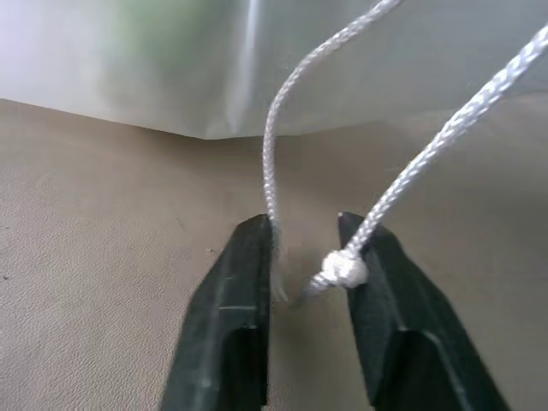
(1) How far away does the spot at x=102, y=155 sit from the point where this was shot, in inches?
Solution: 4.9 inches
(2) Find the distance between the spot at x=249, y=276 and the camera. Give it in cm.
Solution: 6.8 centimetres
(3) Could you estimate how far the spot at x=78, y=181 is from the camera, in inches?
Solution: 4.6 inches
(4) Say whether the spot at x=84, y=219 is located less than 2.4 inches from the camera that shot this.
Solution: nope
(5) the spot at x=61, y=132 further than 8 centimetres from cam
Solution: yep
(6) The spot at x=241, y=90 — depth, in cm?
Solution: 10.5 centimetres
